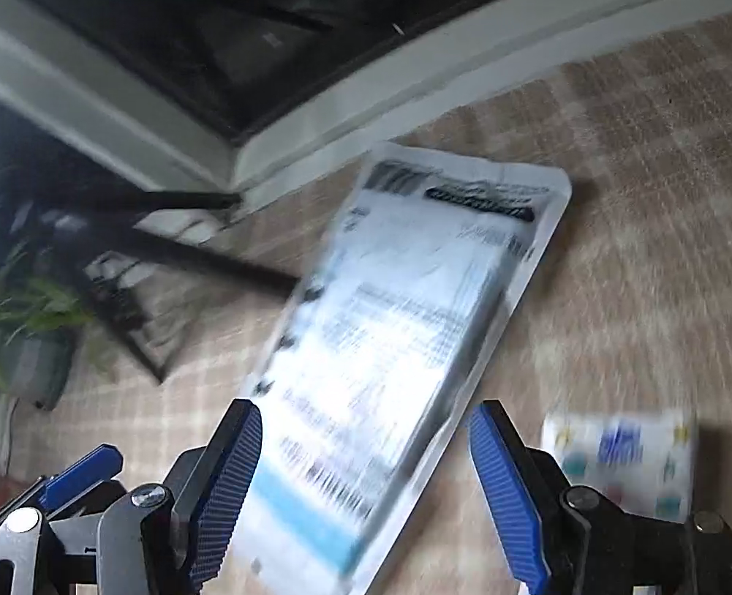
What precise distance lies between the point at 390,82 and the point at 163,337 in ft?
0.896

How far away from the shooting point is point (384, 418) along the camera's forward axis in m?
0.182

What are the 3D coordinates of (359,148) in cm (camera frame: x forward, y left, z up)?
(29.2, 0.4, 10.0)

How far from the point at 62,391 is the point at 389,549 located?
20.75 inches

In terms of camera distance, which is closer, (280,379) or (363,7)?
(280,379)

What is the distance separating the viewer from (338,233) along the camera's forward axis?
0.239 metres

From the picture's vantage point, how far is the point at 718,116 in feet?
0.497

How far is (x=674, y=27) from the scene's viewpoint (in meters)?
0.177

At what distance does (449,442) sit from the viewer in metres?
0.177

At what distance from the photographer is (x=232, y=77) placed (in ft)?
0.980

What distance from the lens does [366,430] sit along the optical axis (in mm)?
184

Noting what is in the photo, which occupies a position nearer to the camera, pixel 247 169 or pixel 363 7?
pixel 363 7

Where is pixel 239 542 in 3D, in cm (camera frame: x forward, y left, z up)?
(22.6, 7.3, -14.1)

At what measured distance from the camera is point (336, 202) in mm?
286

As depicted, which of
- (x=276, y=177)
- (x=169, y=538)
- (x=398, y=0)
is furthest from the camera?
(x=276, y=177)

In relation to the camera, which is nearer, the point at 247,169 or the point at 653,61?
the point at 653,61

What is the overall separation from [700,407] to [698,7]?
0.226 metres

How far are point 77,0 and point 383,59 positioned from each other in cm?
22.7

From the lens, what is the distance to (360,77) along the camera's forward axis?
0.287 m

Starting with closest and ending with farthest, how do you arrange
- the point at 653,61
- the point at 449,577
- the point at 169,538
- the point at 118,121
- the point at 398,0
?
1. the point at 169,538
2. the point at 449,577
3. the point at 653,61
4. the point at 398,0
5. the point at 118,121

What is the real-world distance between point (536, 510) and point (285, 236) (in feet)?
0.859

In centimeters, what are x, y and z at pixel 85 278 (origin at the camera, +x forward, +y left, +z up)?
(24.9, 17.9, 1.2)

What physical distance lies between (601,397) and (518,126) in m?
0.147
